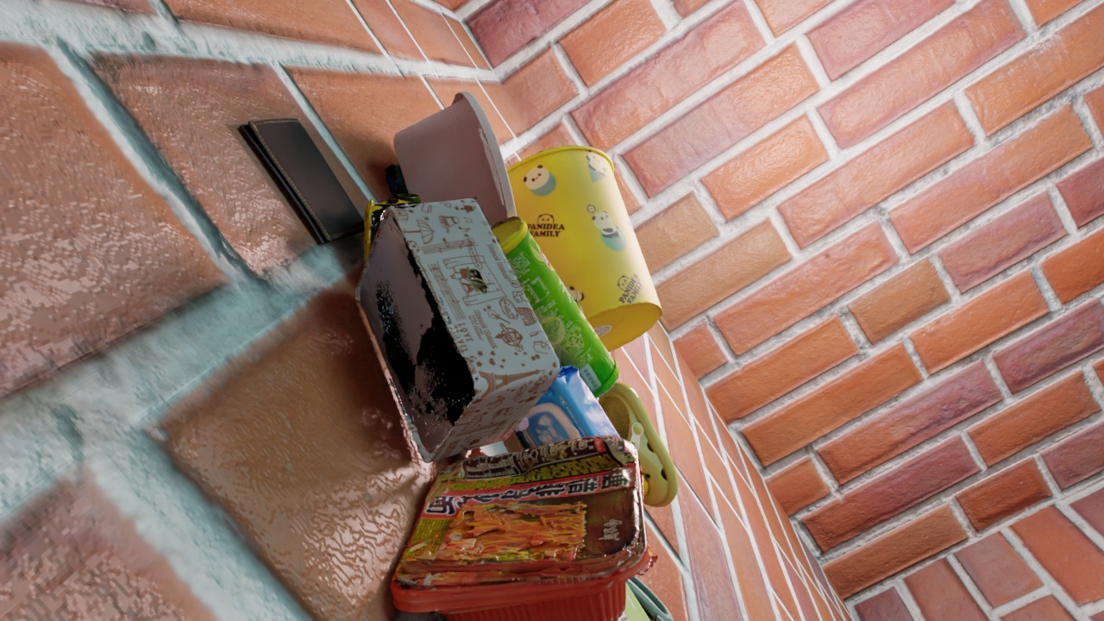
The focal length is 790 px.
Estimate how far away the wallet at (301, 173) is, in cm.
72.1
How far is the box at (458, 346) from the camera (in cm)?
68.7
